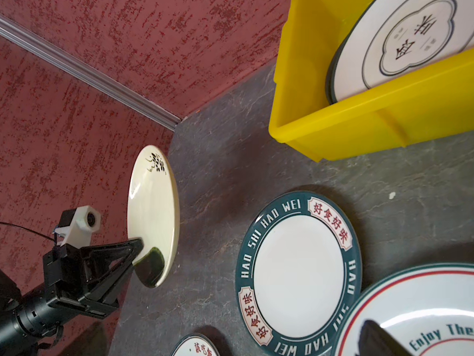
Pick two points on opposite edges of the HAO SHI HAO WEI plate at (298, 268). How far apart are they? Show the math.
Physical size: about 17.8 cm
Opposite edges: (258, 345), (334, 203)
Size in the image = sqrt((334 - 258)^2 + (345 - 203)^2) = 161 px
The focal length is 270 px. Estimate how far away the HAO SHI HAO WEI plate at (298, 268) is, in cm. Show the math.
Depth = focal length * physical size / size in the image = 270 * 17.8 / 161 = 29.9 cm
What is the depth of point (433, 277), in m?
0.206
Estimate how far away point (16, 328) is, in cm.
31.4
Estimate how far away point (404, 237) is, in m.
0.251
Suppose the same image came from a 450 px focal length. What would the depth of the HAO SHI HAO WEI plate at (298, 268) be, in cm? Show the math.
Depth = focal length * physical size / size in the image = 450 * 17.8 / 161 = 49.8 cm
